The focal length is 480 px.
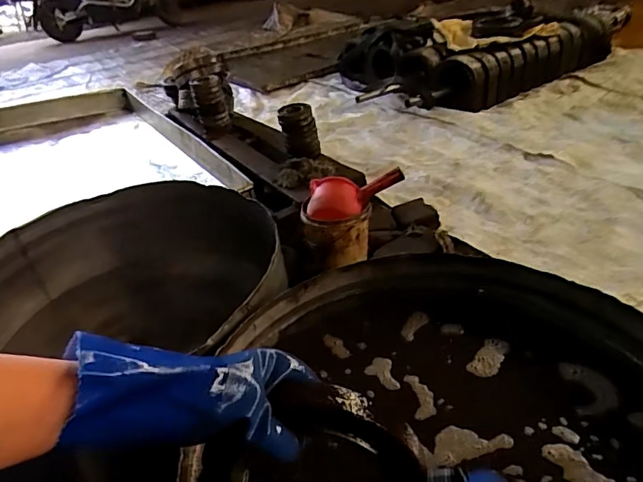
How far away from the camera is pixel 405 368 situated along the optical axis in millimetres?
637

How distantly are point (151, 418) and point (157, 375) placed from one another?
3.7cm

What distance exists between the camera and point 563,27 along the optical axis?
92.84 inches

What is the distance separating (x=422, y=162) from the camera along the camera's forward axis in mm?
1848

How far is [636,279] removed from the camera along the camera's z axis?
1.191 meters

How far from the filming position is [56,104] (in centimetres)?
221.9

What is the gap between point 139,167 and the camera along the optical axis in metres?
1.852

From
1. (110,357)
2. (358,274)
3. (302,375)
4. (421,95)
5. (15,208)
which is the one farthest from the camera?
(421,95)

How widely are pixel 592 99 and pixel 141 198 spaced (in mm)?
2070

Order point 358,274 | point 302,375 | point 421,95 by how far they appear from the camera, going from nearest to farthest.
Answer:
point 302,375 < point 358,274 < point 421,95

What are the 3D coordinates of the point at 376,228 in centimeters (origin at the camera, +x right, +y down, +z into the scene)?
(16.8, -3.9, 146.2)

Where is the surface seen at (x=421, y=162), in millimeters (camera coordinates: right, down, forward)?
(388, -303, 1849)

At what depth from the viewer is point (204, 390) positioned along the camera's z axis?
1.350 ft

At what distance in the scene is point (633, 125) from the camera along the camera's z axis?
6.265ft

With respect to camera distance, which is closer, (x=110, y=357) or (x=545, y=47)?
(x=110, y=357)

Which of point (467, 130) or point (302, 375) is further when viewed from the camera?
point (467, 130)

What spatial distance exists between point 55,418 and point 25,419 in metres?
0.022

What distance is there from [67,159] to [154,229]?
1243 mm

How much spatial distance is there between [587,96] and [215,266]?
198.6 centimetres

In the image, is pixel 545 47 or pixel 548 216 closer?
pixel 548 216

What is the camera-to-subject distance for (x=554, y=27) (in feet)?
7.617

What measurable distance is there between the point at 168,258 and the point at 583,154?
1495 mm

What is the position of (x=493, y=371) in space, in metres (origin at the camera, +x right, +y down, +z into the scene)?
(0.224, 0.169, 0.620)
